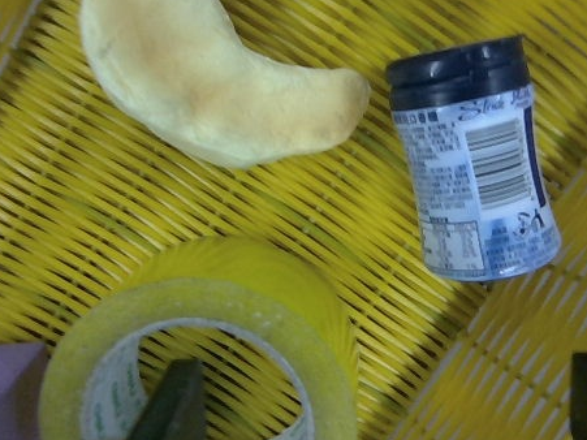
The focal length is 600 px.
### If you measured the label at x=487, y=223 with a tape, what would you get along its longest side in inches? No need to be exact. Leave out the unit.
2

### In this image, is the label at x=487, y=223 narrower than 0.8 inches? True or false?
False

